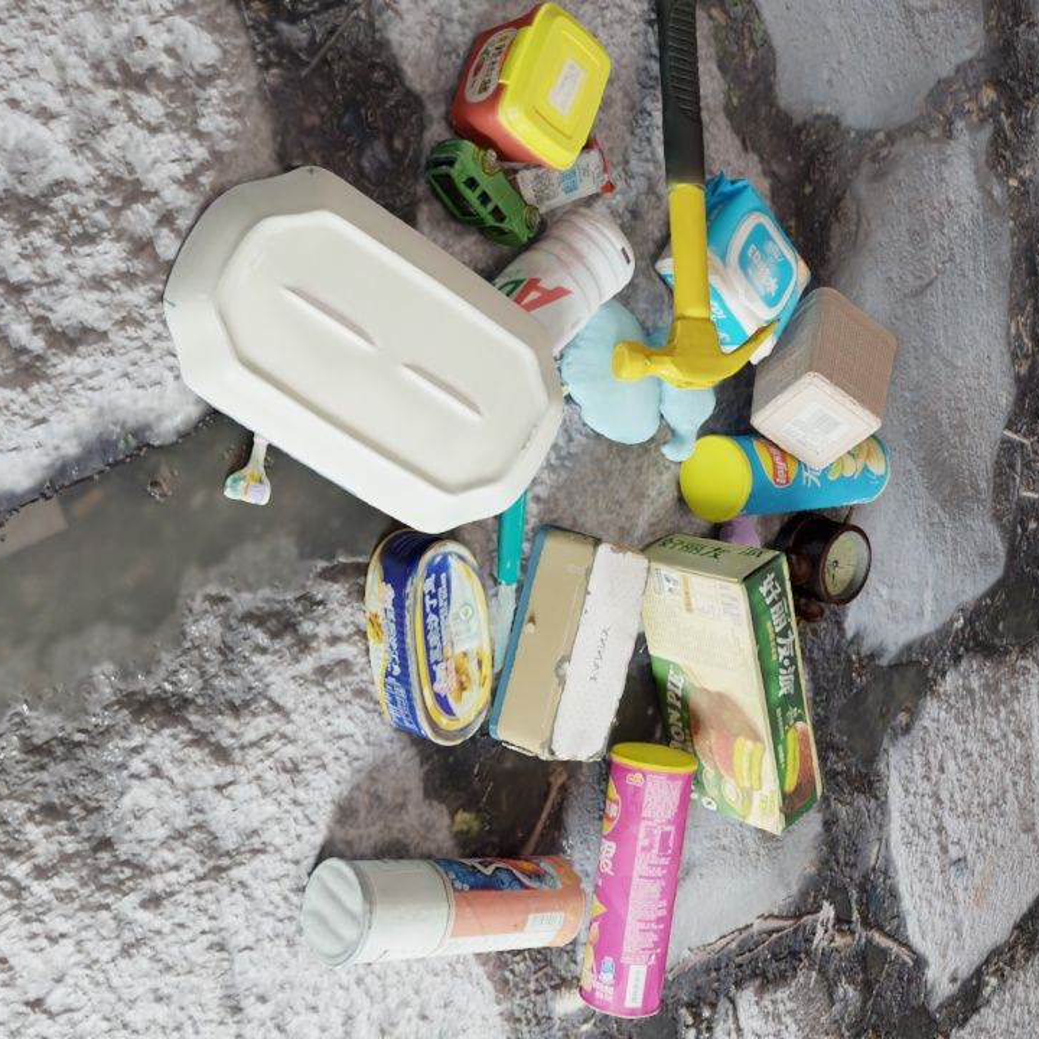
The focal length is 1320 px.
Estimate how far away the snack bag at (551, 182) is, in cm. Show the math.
Opposite edges: (520, 194), (608, 164)
Real size parallel to the image plane ≈ 6.7 cm
Size in the image = √((608 - 520)² + (194 - 164)²) = 93 px
Distance = focal length · real size / size in the image = 1320 · 6.7 / 93 = 95.1 cm
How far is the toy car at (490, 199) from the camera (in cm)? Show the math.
Opposite edges: (439, 142), (521, 247)
Real size parallel to the image plane ≈ 9.0 cm
Size in the image = √((521 - 439)² + (247 - 142)²) = 133 px
Distance = focal length · real size / size in the image = 1320 · 9.0 / 133 = 89.3 cm
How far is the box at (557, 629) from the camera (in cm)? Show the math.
Opposite edges: (597, 539), (539, 758)
Real size parallel to the image plane ≈ 17.1 cm
Size in the image = √((597 - 539)² + (758 - 539)²) = 227 px
Distance = focal length · real size / size in the image = 1320 · 17.1 / 227 = 99.4 cm
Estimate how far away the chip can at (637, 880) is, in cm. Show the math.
Opposite edges: (653, 743), (613, 1015)
Real size parallel to the image plane ≈ 22.5 cm
Size in the image = √((653 - 613)² + (1015 - 743)²) = 275 px
Distance = focal length · real size / size in the image = 1320 · 22.5 / 275 = 108.0 cm
